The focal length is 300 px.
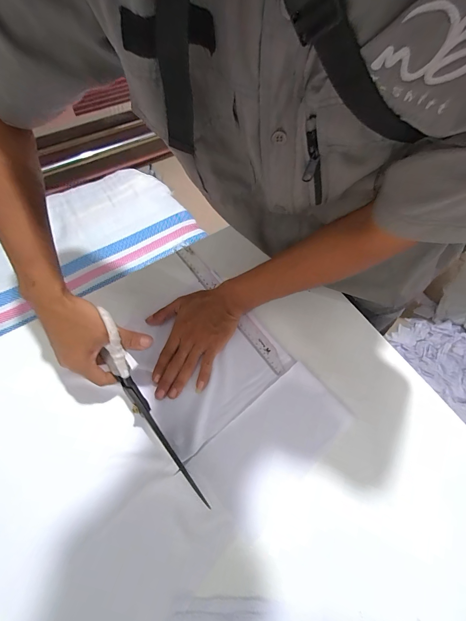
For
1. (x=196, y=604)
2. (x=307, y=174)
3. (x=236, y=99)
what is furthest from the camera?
(x=196, y=604)

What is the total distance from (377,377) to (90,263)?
0.563 metres

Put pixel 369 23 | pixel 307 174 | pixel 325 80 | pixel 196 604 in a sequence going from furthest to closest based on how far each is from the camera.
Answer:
pixel 196 604 > pixel 307 174 > pixel 325 80 > pixel 369 23

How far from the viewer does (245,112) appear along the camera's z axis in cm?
25.4

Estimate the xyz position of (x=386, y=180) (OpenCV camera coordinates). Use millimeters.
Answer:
(141, -119, 272)

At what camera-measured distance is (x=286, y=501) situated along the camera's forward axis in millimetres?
399

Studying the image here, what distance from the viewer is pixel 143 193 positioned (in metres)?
0.695

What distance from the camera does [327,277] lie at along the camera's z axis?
1.301ft

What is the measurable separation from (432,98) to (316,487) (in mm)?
434

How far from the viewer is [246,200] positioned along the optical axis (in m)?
0.386

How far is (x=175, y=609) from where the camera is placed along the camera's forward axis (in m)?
0.334

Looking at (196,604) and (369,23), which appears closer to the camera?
(369,23)

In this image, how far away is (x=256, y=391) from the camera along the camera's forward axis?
45.2cm

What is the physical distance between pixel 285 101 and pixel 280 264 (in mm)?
217

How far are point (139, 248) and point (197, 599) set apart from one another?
0.566 meters

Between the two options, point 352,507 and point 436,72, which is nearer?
point 436,72

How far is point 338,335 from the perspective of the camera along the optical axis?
544 millimetres

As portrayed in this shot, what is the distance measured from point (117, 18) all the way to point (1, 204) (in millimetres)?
225

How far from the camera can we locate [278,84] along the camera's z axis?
22.4cm

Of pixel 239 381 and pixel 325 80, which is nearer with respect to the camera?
pixel 325 80

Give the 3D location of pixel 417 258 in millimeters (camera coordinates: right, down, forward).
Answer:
(282, -80, 451)

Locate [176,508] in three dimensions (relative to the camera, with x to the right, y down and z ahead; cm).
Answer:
(-7.2, 25.4, 37.9)

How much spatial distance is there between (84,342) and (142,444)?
164mm
